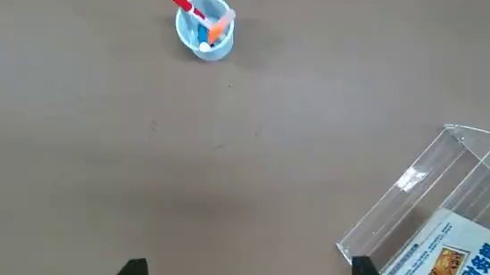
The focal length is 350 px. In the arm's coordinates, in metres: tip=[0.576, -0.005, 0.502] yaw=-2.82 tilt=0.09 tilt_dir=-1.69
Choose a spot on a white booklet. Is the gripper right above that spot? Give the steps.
White booklet: at (486, 270)
Spot straight below the gripper: (258, 159)
Error right in the picture ≈ 0.304 m
Error up in the picture ≈ -0.134 m
Picture right, in the arm's axes = (cos(yaw), sin(yaw)) = (cos(-2.82), sin(-2.82)) = (-0.949, -0.316)
Picture up, in the arm's axes = (-sin(yaw), cos(yaw)) = (0.316, -0.949)
Move = error right × picture right + error up × picture up = 0.304 × (-0.949, -0.316) + (-0.134) × (0.316, -0.949) = (-0.331, 0.031) m
New position = tip + move = (0.576, -0.005) + (-0.331, 0.031) = (0.245, 0.026) m
Distance to move = √((-0.331)² + 0.031²) = 0.332 m
Lined up (within 0.02 m)? 0.332 ≥ 0.02, so no
